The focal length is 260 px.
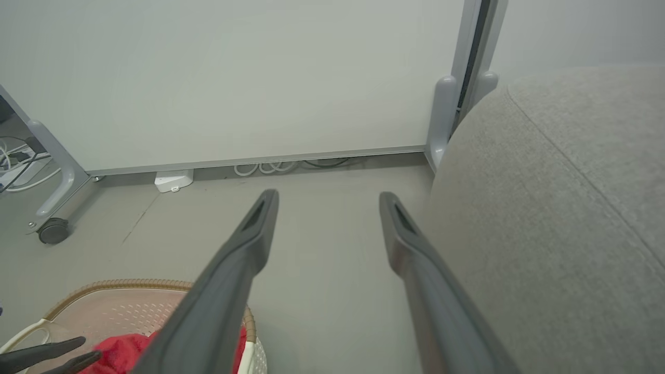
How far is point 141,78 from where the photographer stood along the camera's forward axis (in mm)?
502

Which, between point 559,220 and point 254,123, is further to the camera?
point 254,123

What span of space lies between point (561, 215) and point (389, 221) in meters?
0.138

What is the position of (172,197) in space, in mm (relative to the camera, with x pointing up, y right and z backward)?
(-31, -427, -684)

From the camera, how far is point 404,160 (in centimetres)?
70.2

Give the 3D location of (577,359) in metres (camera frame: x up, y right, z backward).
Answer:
(-0.089, 0.128, -0.120)

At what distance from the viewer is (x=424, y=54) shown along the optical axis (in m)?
0.468

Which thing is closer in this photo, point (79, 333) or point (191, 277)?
point (79, 333)

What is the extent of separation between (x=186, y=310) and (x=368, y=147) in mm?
586

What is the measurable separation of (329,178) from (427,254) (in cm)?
60.7

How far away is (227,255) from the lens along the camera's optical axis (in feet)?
0.245

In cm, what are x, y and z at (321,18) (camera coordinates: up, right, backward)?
(28.7, -1.4, -43.0)

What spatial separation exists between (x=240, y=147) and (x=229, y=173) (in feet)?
0.490

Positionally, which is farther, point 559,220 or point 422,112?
point 422,112

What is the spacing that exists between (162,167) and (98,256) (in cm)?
25.2

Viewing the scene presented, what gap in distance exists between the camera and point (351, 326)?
40.8cm

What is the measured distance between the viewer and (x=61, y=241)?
0.600 meters

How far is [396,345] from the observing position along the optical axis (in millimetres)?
383

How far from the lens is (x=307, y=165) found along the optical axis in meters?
0.727

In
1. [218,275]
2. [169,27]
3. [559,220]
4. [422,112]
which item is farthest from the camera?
[422,112]

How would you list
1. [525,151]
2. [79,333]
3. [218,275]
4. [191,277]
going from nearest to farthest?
[218,275], [525,151], [79,333], [191,277]

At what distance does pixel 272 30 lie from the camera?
44.3 cm

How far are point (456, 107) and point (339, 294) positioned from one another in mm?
462
